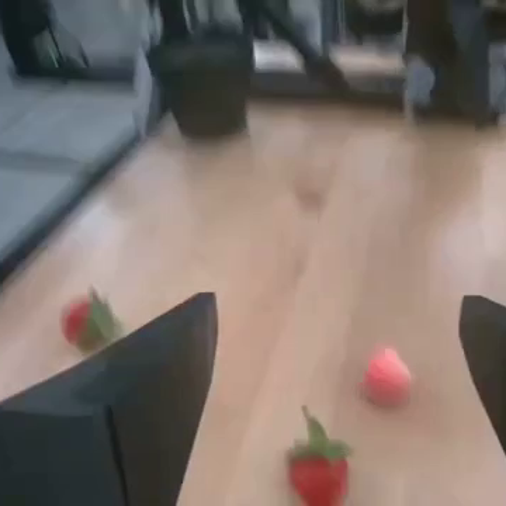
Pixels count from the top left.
Along the approach vector, what's the offset from the TCP to the strawberry at pixel column 318, row 464? (in inches) Answer: 3.2 inches in the pointing direction.
